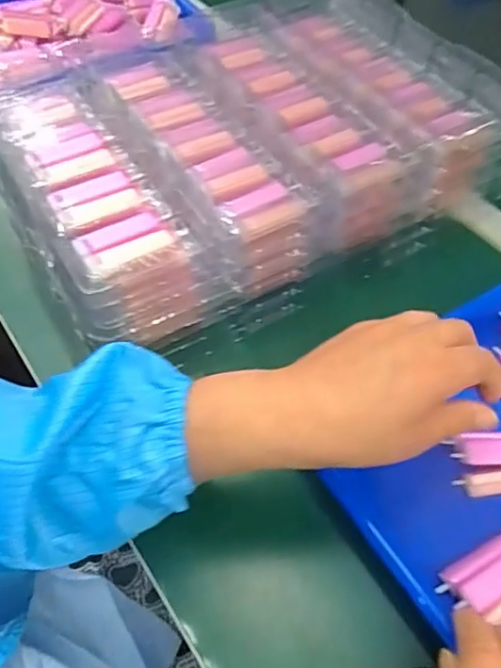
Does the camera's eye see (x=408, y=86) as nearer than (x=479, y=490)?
No

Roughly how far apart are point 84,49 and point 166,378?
49.1 centimetres

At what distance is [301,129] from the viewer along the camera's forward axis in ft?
1.630

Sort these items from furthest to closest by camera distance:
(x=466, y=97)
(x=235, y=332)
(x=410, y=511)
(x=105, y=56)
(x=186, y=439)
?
(x=105, y=56) → (x=466, y=97) → (x=235, y=332) → (x=410, y=511) → (x=186, y=439)

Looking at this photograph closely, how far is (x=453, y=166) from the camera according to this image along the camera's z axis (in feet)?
1.629

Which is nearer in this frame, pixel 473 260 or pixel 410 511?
pixel 410 511

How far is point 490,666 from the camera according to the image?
0.252 meters

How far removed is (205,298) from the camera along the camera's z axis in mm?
396

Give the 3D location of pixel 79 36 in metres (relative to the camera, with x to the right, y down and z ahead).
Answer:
(-0.195, -0.340, 0.672)

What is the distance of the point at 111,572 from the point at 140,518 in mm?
208

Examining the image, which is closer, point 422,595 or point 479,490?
point 422,595

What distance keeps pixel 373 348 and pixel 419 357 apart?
24 millimetres

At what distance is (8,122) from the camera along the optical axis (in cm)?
49.6

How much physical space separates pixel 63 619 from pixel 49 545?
171 mm

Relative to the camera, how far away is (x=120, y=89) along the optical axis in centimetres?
53.0

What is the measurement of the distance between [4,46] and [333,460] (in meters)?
0.614

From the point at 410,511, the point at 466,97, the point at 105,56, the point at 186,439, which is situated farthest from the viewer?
the point at 105,56

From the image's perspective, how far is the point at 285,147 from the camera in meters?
0.481

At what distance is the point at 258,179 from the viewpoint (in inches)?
18.05

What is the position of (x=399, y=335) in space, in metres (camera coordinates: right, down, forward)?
(0.081, 0.001, 0.307)

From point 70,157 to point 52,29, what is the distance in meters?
0.317

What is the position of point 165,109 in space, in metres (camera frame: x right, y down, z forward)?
(-0.076, -0.199, 0.518)

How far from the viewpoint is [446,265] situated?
52.5cm
